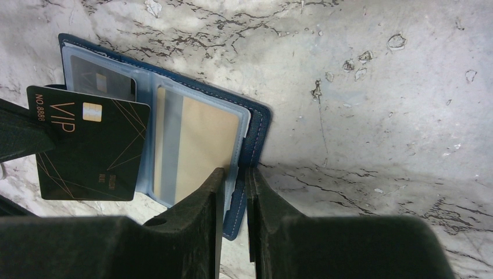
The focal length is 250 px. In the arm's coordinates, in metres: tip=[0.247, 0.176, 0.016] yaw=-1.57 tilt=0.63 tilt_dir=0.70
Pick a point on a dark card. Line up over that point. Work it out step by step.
Dark card: at (88, 171)
Where the gripper would land: (238, 170)
Gap right in the picture ≈ -0.087 m
Gap up in the picture ≈ -0.003 m
Picture right, in the arm's axes = (cos(yaw), sin(yaw)) = (cos(-1.57), sin(-1.57)) = (0.001, -1.000)
Picture up, in the arm's axes = (-sin(yaw), cos(yaw)) = (1.000, 0.001)
Move = gap right * picture right + gap up * picture up = -0.087 * (0.001, -1.000) + (-0.003) * (1.000, 0.001) = (-0.003, 0.087) m
Target = tip + move = (0.247, 0.176) + (-0.003, 0.087) = (0.244, 0.263) m
Length of the move = sqrt((-0.003)^2 + 0.087^2) = 0.087 m
Lined up before moving (within 0.02 m)? 0.087 >= 0.02, so no
